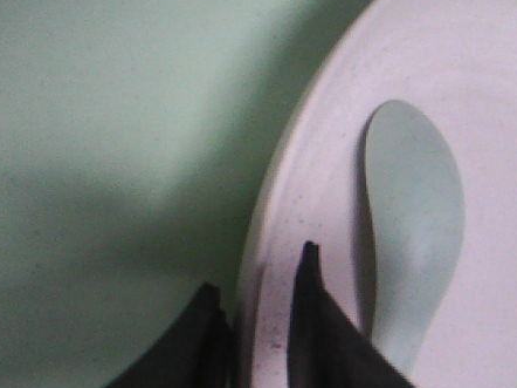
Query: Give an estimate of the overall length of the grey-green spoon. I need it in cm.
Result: 7.2
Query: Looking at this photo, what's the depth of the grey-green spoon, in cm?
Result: 16.4
